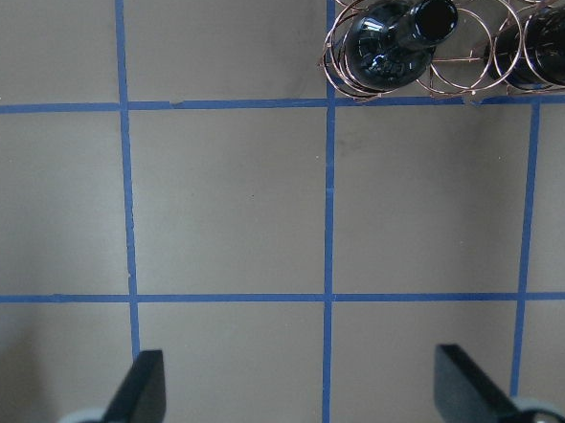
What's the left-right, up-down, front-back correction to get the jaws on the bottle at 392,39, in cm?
right 8.0 / up 15.4 / forward 17.3
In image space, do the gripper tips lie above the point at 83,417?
yes
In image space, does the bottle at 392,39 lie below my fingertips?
no
